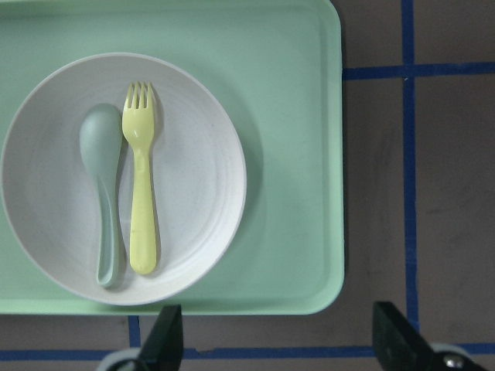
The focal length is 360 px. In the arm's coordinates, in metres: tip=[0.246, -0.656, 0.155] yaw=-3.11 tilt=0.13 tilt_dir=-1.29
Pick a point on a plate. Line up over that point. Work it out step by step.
Plate: pixel (198, 165)
Spot straight below the gripper: (270, 257)
Error right in the picture ≈ -0.060 m
Error up in the picture ≈ 0.080 m
Picture right, in the arm's axes = (cos(yaw), sin(yaw)) = (cos(-3.11), sin(-3.11)) = (-1.000, -0.032)
Picture up, in the arm's axes = (-sin(yaw), cos(yaw)) = (0.032, -1.000)
Move = error right * picture right + error up * picture up = -0.060 * (-1.000, -0.032) + 0.080 * (0.032, -1.000) = (0.063, -0.078) m
Goal = tip + move = (0.246, -0.656) + (0.063, -0.078) = (0.309, -0.734) m
Distance to move = sqrt(0.063^2 + (-0.078)^2) = 0.100 m
Lined up to begin with (within 0.02 m)? 0.100 >= 0.02, so no
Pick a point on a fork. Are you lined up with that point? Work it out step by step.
Fork: pixel (138, 115)
Spot straight below the gripper: (270, 257)
Error right in the picture ≈ -0.106 m
Error up in the picture ≈ 0.120 m
Picture right, in the arm's axes = (cos(yaw), sin(yaw)) = (cos(-3.11), sin(-3.11)) = (-1.000, -0.032)
Picture up, in the arm's axes = (-sin(yaw), cos(yaw)) = (0.032, -1.000)
Move = error right * picture right + error up * picture up = -0.106 * (-1.000, -0.032) + 0.120 * (0.032, -1.000) = (0.110, -0.117) m
Goal = tip + move = (0.246, -0.656) + (0.110, -0.117) = (0.356, -0.773) m
Distance to move = sqrt(0.110^2 + (-0.117)^2) = 0.161 m
Lined up (within 0.02 m)? 0.161 >= 0.02, so no
